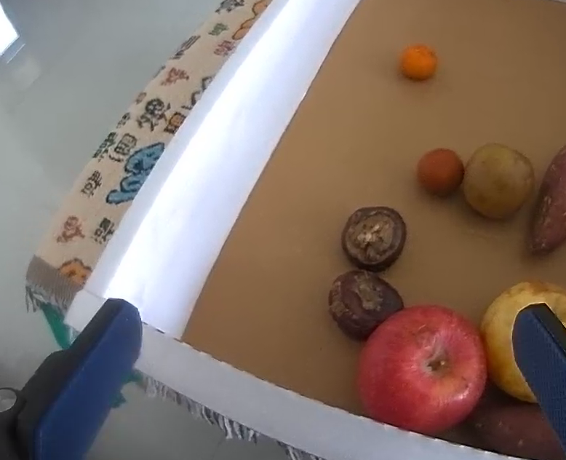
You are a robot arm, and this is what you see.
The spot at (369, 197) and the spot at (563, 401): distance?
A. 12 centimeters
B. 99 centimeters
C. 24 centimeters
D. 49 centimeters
C. 24 centimeters
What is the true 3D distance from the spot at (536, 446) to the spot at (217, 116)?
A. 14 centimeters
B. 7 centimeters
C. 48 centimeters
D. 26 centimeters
D. 26 centimeters
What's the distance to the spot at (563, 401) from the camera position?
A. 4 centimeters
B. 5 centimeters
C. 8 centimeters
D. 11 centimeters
C. 8 centimeters
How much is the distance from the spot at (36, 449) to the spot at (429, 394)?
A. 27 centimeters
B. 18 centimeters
B. 18 centimeters
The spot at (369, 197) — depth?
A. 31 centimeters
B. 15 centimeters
A. 31 centimeters
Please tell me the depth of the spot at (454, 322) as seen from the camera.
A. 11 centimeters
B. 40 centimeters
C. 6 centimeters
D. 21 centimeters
D. 21 centimeters
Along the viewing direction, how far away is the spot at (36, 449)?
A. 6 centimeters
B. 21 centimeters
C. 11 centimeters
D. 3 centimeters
A. 6 centimeters
